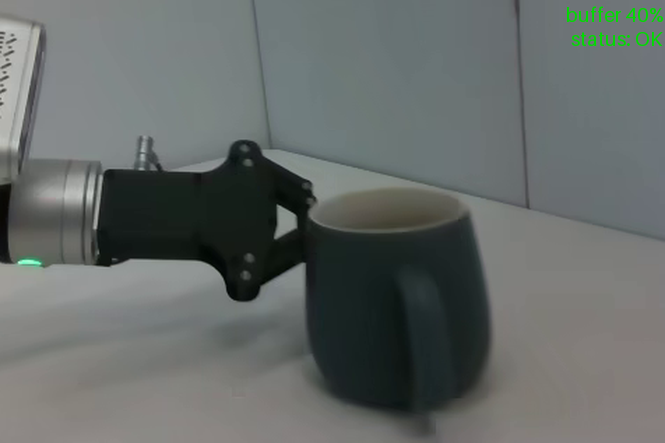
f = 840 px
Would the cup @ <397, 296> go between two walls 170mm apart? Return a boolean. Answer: true
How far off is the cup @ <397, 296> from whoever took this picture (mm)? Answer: 387mm.
